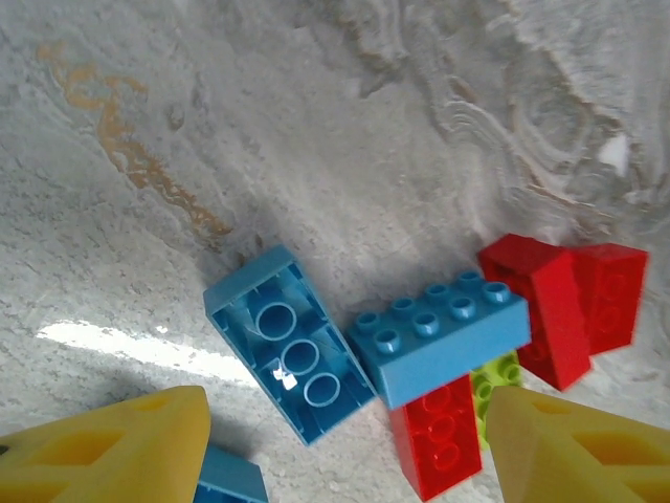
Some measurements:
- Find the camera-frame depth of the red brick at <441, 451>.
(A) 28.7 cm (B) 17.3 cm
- B
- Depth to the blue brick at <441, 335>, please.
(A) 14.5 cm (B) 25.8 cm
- A
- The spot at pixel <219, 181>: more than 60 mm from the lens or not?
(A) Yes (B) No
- A
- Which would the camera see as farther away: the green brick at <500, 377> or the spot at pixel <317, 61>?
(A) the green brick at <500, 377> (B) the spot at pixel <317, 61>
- A
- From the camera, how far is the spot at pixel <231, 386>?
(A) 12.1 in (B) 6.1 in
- B
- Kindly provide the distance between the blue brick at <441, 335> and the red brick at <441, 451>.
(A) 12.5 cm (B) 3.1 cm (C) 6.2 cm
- C
